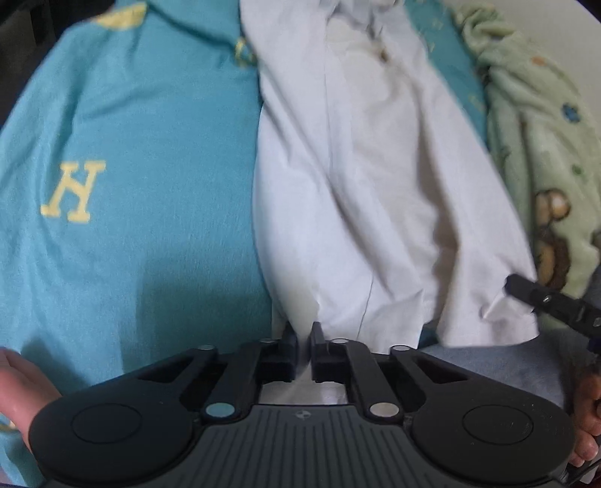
[INFO] lens-to-pixel (346, 247) distance: 17.7 cm.
[INFO] lens-to-pixel (347, 57) distance: 25.1 cm.
[INFO] lens-to-pixel (194, 87) distance: 18.4 cm.
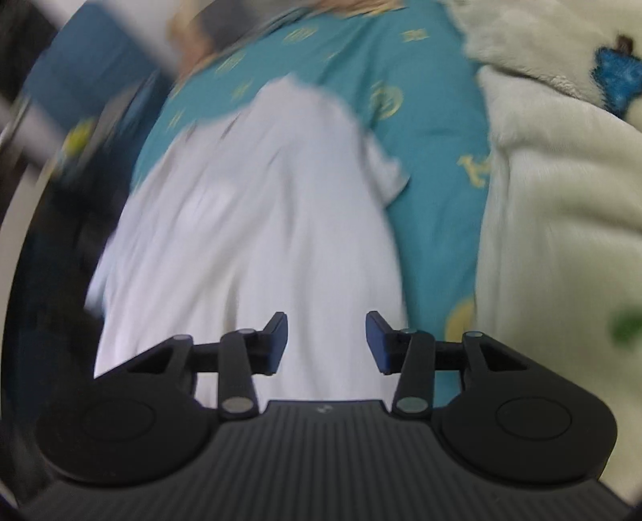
[INFO] lens-to-pixel (443, 126) distance: 34.8 cm.
[INFO] lens-to-pixel (222, 147) distance: 45.6 cm.
[INFO] lens-to-pixel (559, 301) distance: 12.3 cm.
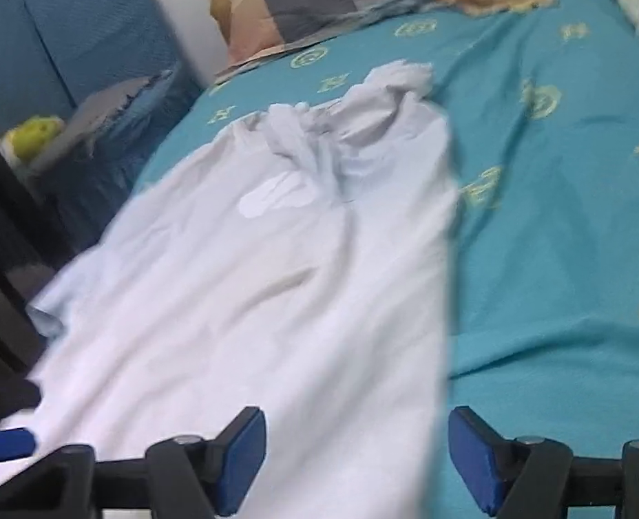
[INFO] lens-to-pixel (386, 31) distance: 87.5 cm.
[INFO] lens-to-pixel (167, 425) distance: 33.6 cm.
[INFO] lens-to-pixel (58, 208) distance: 117.6 cm.
